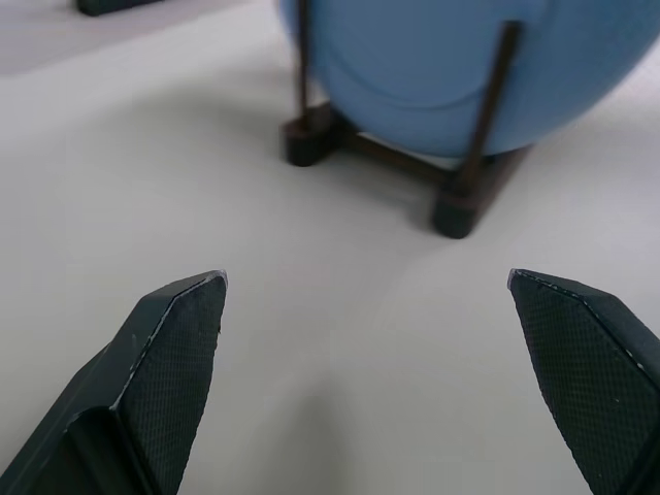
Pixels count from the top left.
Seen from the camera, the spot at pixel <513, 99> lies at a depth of 17cm.
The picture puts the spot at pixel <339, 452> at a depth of 13cm.
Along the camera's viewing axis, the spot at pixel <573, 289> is 8cm out.
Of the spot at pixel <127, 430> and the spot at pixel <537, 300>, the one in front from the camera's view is the spot at pixel <127, 430>.
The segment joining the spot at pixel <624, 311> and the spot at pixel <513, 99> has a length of 13cm.
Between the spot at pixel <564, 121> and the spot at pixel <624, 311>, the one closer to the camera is the spot at pixel <624, 311>.
